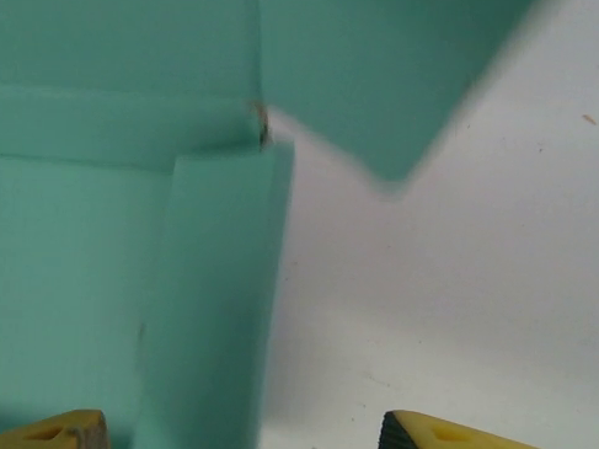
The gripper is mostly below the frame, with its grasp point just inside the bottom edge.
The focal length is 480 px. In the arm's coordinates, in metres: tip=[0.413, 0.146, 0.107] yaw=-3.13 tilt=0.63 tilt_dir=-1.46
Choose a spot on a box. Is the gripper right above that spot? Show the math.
Box: pixel (68, 182)
Going straight down, the gripper lands at: (261, 391)
Gap right in the picture ≈ -0.073 m
Gap up in the picture ≈ 0.080 m
Picture right, in the arm's axes = (cos(yaw), sin(yaw)) = (cos(-3.13), sin(-3.13)) = (-1.000, -0.012)
Picture up, in the arm's axes = (-sin(yaw), cos(yaw)) = (0.012, -1.000)
Move = gap right × picture right + gap up × picture up = -0.073 × (-1.000, -0.012) + 0.080 × (0.012, -1.000) = (0.074, -0.079) m
Target = tip + move = (0.413, 0.146) + (0.074, -0.079) = (0.487, 0.067) m
Length of the move = √(0.074² + (-0.079)²) = 0.108 m
Lined up (within 0.02 m)? 0.108 ≥ 0.02, so no
